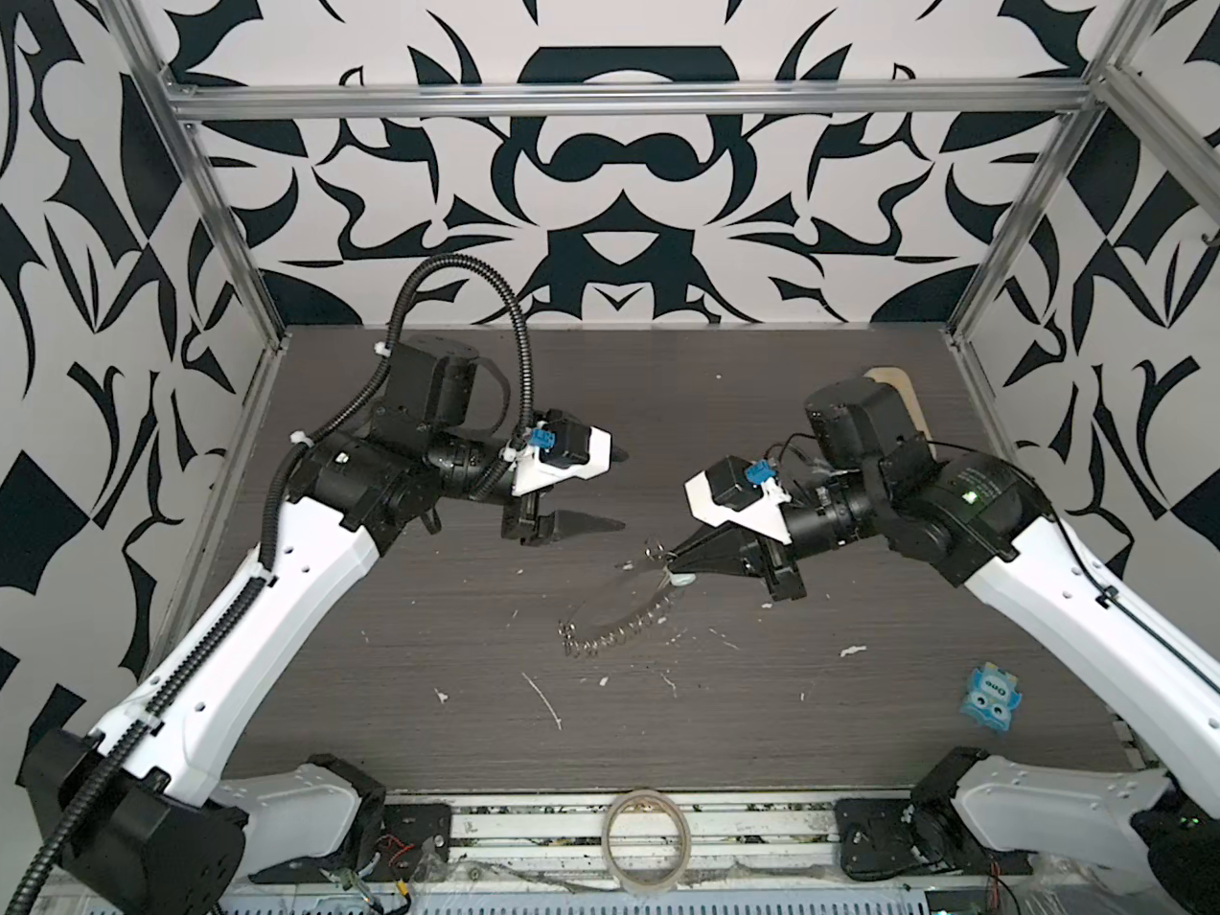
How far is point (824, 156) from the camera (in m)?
1.042
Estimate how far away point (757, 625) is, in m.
0.909
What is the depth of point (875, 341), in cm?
126.4
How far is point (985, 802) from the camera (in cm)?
61.4
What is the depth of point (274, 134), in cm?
99.9
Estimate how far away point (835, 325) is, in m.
1.268
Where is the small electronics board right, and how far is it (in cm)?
(954, 914), 73.4 cm
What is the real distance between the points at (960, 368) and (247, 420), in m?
1.179
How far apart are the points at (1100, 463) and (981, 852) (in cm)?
54.7
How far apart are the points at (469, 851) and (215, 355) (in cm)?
77.7
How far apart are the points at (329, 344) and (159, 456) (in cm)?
34.8
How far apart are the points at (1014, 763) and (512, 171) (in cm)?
90.8
